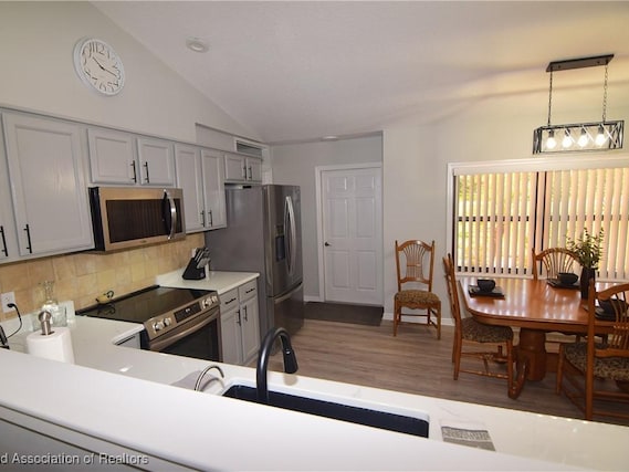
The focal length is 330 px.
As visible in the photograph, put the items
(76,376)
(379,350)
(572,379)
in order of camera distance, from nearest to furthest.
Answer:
(76,376) → (572,379) → (379,350)

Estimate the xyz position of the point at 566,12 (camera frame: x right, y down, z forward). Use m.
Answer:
(1.58, -1.41, 2.13)

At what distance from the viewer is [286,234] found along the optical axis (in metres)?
3.56

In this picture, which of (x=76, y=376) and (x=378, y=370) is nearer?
(x=76, y=376)

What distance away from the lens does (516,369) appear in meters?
3.04

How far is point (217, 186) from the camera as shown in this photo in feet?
10.5

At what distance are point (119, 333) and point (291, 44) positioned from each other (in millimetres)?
2371

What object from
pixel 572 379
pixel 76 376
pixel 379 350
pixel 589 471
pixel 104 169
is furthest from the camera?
pixel 379 350

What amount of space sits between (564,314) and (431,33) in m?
2.19

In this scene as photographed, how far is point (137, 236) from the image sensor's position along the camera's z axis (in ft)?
7.36

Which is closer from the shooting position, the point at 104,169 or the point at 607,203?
the point at 104,169

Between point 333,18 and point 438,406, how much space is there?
2.39 meters

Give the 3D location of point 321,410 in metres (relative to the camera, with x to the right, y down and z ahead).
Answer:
(0.02, 0.60, 1.13)

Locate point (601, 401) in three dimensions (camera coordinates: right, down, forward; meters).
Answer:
(2.19, 1.27, 2.59)

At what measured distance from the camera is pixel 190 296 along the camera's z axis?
2503 millimetres

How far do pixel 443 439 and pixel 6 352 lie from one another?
4.49 ft

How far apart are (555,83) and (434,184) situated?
55.0 inches

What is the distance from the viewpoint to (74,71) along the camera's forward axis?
199cm

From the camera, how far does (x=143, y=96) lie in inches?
98.2

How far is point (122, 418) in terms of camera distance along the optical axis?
26.2 inches

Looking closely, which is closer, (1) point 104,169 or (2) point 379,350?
(1) point 104,169

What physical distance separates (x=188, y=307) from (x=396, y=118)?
9.82ft

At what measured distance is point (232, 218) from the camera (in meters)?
3.33
